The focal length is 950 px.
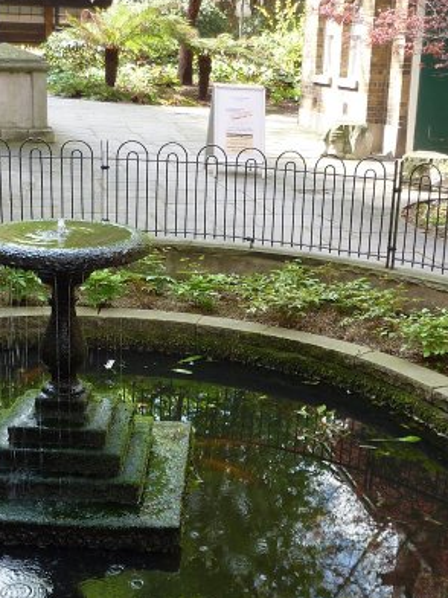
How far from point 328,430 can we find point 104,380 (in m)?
1.76

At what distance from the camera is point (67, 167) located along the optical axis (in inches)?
571

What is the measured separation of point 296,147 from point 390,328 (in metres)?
11.0

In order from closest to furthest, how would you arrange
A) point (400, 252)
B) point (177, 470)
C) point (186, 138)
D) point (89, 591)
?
point (89, 591), point (177, 470), point (400, 252), point (186, 138)

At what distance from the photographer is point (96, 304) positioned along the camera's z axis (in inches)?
308

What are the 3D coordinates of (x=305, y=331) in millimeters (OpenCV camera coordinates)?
(638, 259, 7477)

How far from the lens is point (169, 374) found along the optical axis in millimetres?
7256

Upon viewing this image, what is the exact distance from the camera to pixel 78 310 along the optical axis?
7643 millimetres

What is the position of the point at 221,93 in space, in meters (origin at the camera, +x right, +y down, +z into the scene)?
(-0.04, -3.10, 14.50)

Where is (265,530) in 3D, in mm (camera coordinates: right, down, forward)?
(221, 1221, 5004)

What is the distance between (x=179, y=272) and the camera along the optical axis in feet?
29.0

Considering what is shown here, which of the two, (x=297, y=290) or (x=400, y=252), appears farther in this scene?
(x=400, y=252)

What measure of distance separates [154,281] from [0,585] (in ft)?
14.1

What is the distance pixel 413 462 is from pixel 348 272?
3.26m

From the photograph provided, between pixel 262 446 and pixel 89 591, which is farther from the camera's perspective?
pixel 262 446

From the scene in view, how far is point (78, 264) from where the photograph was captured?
14.9 ft

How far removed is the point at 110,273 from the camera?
8196 millimetres

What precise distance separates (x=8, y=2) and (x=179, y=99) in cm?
1508

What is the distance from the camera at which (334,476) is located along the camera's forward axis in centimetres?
569

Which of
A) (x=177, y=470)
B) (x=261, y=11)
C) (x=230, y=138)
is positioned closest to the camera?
(x=177, y=470)

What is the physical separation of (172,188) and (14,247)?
8.92m

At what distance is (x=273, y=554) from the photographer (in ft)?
15.6

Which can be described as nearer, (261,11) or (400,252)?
(400,252)
